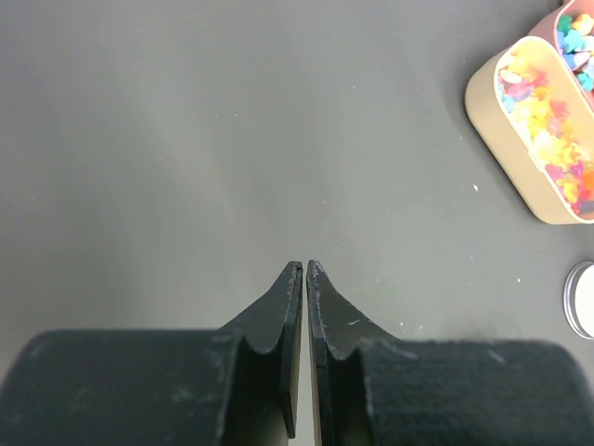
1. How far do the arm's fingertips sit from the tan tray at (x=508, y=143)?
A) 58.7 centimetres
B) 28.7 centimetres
B
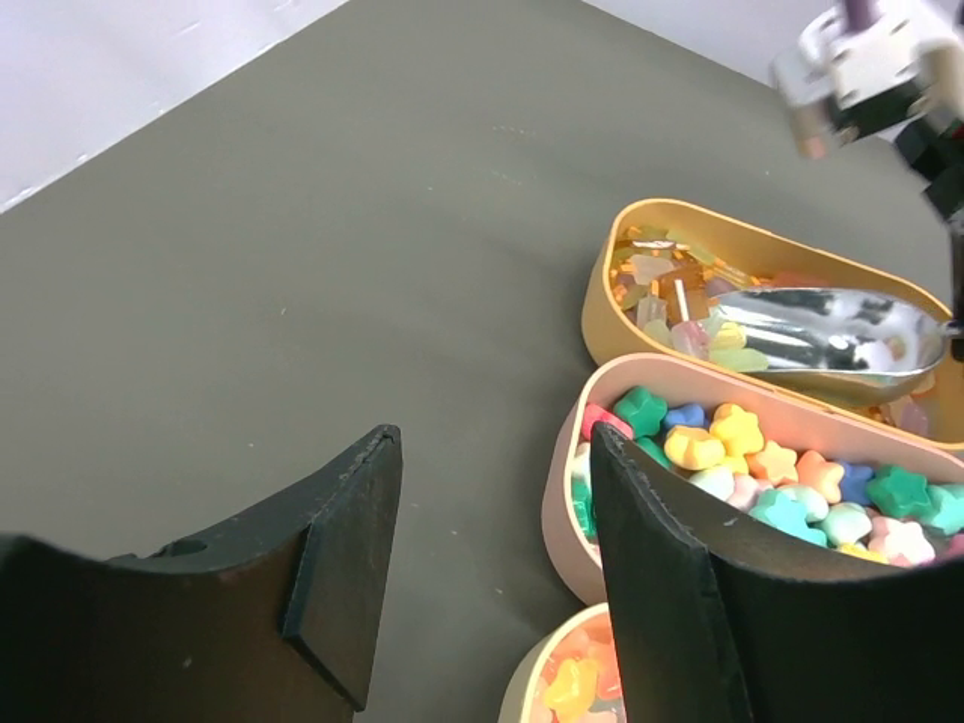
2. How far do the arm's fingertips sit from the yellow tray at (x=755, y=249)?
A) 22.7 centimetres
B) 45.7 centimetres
A
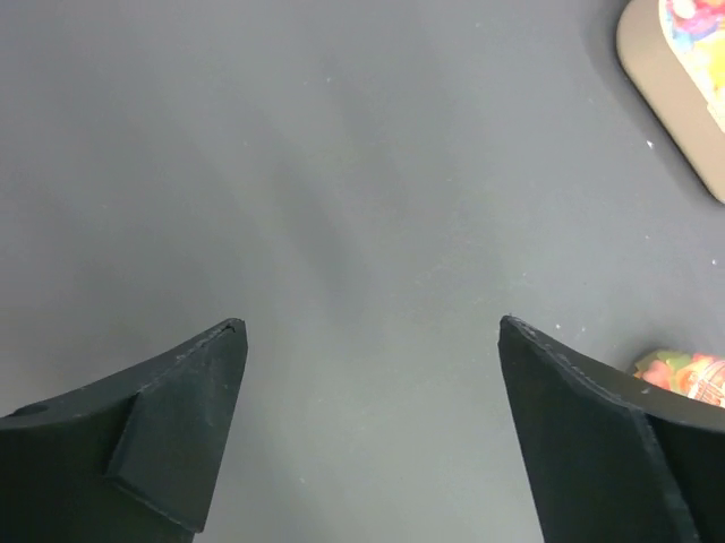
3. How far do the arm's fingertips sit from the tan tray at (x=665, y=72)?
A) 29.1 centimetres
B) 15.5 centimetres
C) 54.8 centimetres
A
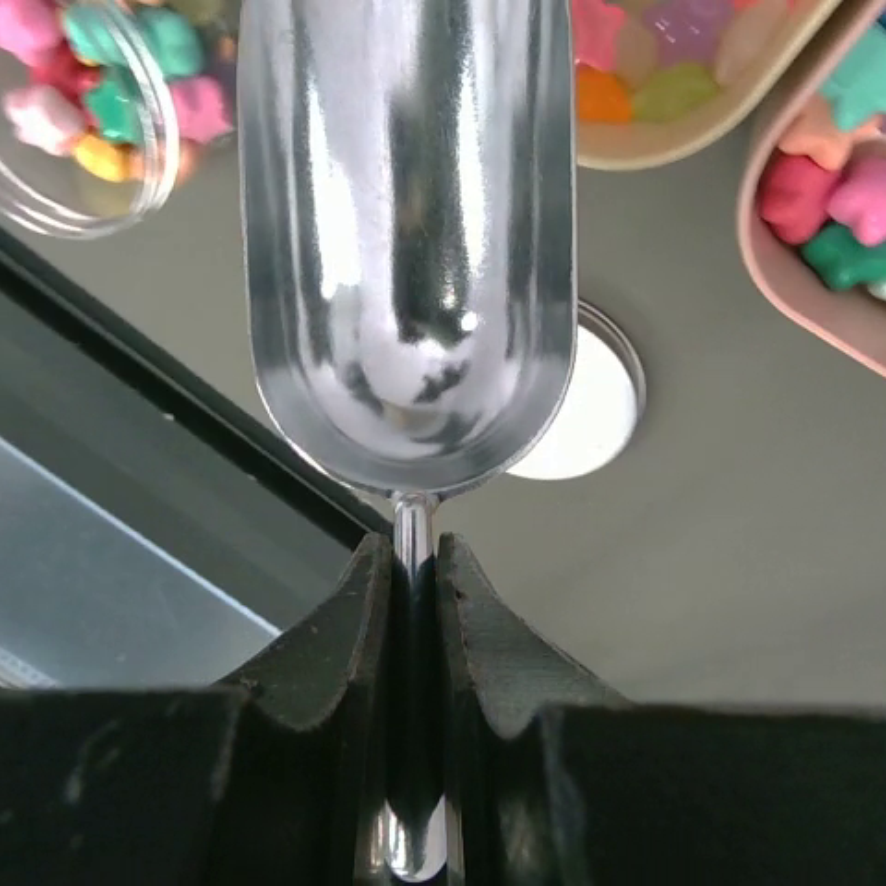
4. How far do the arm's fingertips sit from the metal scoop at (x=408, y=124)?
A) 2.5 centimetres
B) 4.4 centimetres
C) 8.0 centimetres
C
